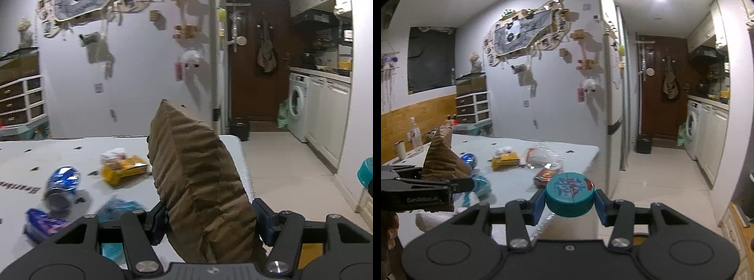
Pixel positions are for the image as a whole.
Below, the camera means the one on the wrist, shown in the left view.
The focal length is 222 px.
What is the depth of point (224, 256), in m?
0.096
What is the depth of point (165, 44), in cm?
105.9
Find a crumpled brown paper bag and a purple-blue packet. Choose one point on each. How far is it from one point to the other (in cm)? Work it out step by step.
Crumpled brown paper bag: pixel (200, 186), depth ≈ 10.6 cm
Purple-blue packet: pixel (42, 223), depth ≈ 25.1 cm
Gap in the image plane ≈ 27.0 cm
Depth gap = 25.1 − 10.6 = 14.5 cm
Straight-line distance = √(gap in the image plane² + depth gap²) = √(27.0² + 14.5²) = 30.6 cm
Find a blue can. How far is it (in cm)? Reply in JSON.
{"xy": [60, 186], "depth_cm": 33.0}
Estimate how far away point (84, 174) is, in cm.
48.5
